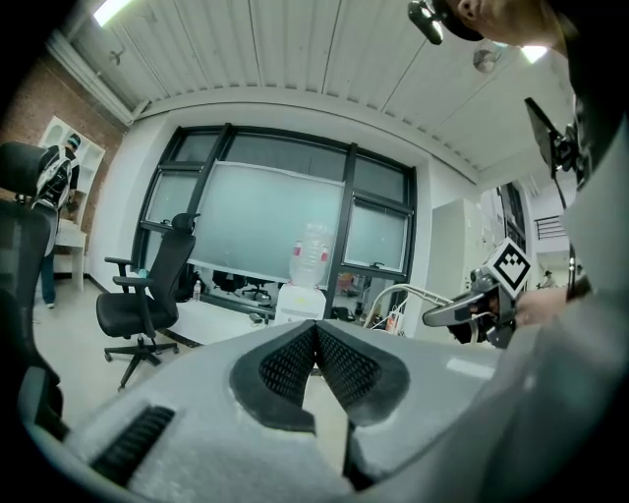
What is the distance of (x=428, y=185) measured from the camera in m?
1.488

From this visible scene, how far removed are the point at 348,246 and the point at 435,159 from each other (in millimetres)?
1746

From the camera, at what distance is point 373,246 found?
1657 millimetres

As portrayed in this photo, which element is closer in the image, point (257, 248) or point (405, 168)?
point (257, 248)

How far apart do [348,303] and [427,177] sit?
1.859m

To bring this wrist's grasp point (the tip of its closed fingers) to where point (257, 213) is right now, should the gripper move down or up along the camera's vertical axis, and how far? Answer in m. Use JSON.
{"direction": "up", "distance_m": 0.438}

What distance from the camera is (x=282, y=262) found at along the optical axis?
1555 millimetres

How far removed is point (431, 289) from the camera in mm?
1238

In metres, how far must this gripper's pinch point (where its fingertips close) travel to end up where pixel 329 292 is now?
1.460

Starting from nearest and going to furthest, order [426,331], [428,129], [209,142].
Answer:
[426,331]
[428,129]
[209,142]

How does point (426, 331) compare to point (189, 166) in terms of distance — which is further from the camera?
point (189, 166)

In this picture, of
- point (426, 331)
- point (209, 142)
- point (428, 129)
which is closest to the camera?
point (426, 331)

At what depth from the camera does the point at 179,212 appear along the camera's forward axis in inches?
56.46

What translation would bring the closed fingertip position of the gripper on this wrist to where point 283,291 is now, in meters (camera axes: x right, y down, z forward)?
(-0.207, 0.222, 0.812)

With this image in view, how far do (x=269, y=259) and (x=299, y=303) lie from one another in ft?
2.561

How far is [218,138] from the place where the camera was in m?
1.455

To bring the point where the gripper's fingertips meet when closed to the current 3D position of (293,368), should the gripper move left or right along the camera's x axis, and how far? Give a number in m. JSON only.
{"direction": "left", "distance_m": 0.020}

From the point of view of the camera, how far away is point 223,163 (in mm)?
1521

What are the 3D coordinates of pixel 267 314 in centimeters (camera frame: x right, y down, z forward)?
(-48.0, 68.3, 141.3)

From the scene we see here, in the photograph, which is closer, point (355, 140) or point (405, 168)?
point (355, 140)

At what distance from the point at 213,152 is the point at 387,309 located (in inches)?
114.80

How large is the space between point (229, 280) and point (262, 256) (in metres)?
0.498

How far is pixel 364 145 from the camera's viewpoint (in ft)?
5.417

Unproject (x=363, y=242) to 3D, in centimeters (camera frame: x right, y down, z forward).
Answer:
(55.3, -7.3, 164.3)

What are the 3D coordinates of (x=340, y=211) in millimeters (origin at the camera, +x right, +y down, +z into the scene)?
(287, -409, 1601)

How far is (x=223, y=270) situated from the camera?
147.2 centimetres

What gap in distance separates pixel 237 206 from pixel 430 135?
8.595ft
